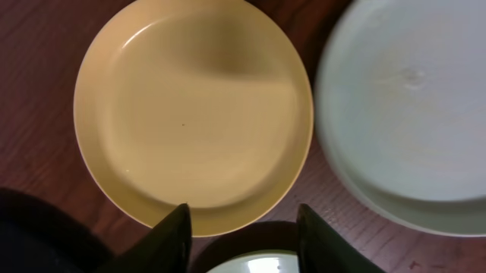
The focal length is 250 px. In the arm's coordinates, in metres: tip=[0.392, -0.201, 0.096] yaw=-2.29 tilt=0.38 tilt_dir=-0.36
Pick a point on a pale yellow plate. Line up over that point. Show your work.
Pale yellow plate: pixel (193, 97)
Where the gripper would land: (258, 170)
Offset right in the image: about -0.051 m
Offset up in the image: about 0.057 m
Image right, in the arm's axes = (cos(yaw), sin(yaw)) = (cos(-2.29), sin(-2.29)) = (-0.659, -0.752)
Image up, in the arm's axes = (-sin(yaw), cos(yaw)) = (0.752, -0.659)
Move = offset right * image right + offset up * image up = -0.051 * (-0.659, -0.752) + 0.057 * (0.752, -0.659) = (0.076, 0.001) m
Target = tip + move = (0.392, -0.201) + (0.076, 0.001) = (0.468, -0.200) m
Length of the move = sqrt(0.076^2 + 0.001^2) = 0.076 m
Lined up to begin with (within 0.02 m)? 0.076 >= 0.02, so no
